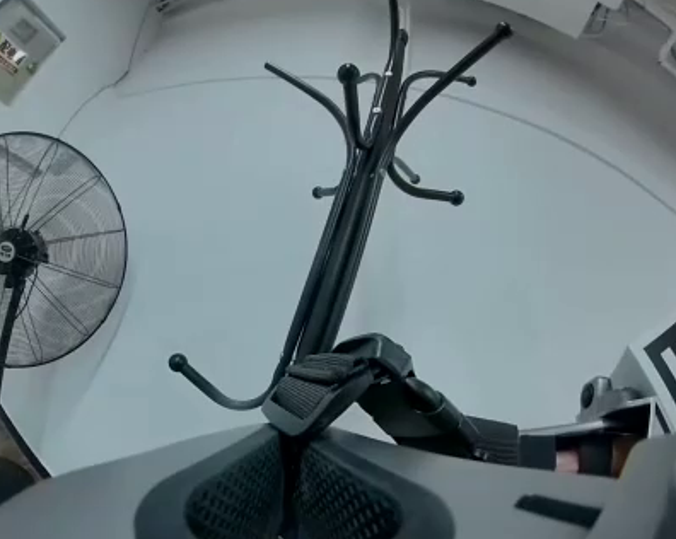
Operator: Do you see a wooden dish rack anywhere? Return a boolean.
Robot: False
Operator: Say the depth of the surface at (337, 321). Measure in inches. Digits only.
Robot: 11.2
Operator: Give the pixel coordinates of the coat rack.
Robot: (355, 190)
